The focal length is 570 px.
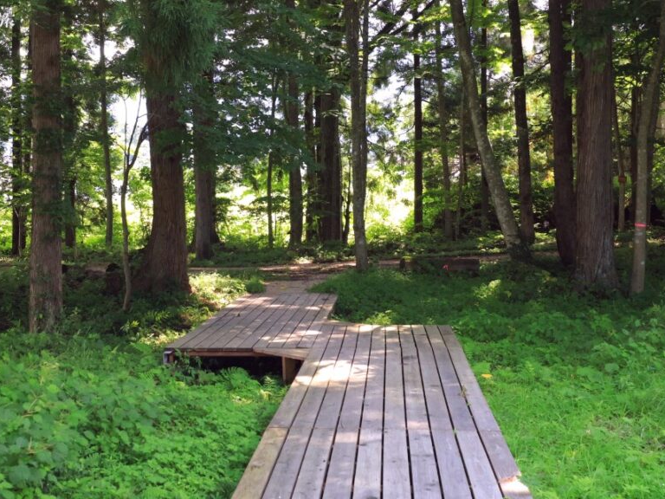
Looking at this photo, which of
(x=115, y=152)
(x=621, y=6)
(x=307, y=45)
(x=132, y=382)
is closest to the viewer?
(x=132, y=382)

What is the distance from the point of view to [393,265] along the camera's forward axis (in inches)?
637

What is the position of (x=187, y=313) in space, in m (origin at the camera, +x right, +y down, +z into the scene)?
(-2.36, 1.03, 9.14)

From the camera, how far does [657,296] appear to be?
9.54 metres

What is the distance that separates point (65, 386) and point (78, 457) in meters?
0.84

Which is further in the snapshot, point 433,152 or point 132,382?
point 433,152

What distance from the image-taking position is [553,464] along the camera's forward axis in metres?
3.77

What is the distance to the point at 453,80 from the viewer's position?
2169 cm

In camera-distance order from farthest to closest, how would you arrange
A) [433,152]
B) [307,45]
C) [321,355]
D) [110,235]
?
[433,152] > [110,235] > [307,45] > [321,355]

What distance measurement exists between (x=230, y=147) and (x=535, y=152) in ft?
56.3

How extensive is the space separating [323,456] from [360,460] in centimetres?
23

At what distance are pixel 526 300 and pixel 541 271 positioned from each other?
5.38ft

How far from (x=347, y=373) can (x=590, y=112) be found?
7231 mm

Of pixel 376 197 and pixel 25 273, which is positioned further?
pixel 376 197

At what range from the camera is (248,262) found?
1817 centimetres

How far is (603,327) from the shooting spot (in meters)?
7.55

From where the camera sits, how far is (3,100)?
44.4ft

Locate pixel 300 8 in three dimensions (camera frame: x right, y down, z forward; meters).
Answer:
(-0.81, -6.12, 14.44)

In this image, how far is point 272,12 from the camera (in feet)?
34.8

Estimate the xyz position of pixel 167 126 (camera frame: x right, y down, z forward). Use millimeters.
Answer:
(-2968, -2204, 10102)

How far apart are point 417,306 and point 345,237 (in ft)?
54.6

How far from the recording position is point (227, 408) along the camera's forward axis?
480 cm

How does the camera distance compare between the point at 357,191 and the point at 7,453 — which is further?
the point at 357,191
